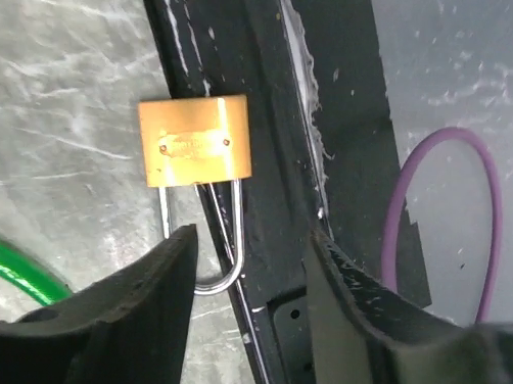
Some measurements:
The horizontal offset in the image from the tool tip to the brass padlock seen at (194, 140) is 3.5 centimeters to the left.
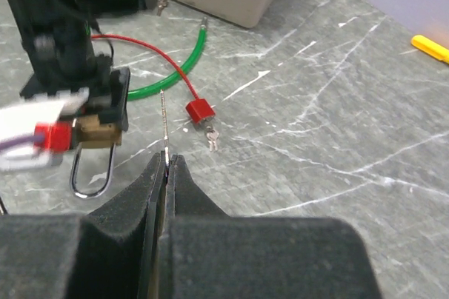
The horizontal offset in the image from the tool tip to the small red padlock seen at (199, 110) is 3.1 centimeters to the right.
